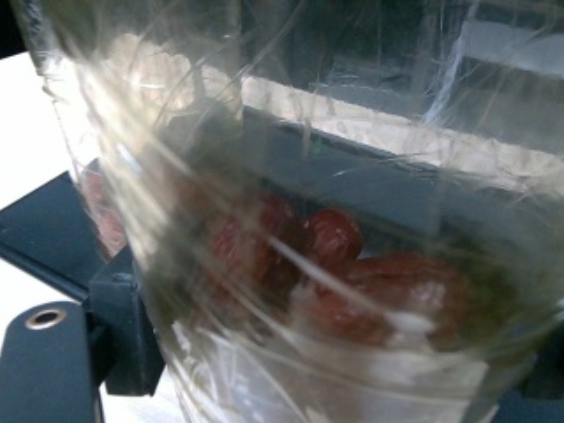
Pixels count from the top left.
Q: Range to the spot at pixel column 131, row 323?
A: 7.1 centimeters
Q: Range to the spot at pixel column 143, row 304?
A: 7.3 centimeters
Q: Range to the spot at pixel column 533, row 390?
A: 7.3 centimeters
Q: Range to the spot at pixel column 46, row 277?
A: 17.8 centimeters
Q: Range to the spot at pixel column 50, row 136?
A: 29.8 centimeters
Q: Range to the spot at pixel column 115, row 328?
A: 7.1 centimeters
